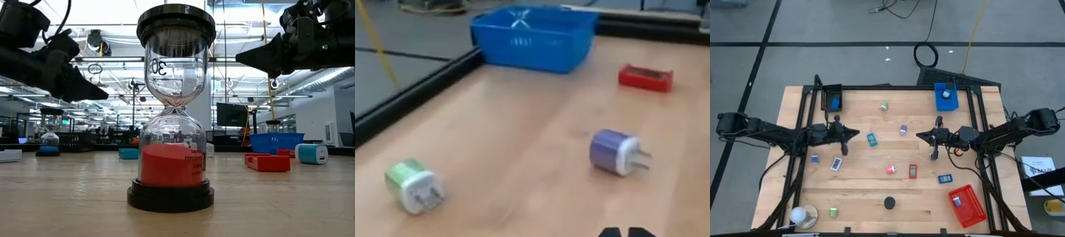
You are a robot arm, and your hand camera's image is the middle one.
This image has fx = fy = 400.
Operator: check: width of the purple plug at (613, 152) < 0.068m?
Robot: Yes
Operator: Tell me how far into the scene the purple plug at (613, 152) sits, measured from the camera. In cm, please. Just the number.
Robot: 32.7
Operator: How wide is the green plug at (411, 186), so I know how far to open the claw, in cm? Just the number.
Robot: 3.2
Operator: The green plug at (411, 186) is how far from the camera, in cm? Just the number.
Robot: 28.7
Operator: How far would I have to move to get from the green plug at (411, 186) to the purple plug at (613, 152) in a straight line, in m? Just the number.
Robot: 0.158
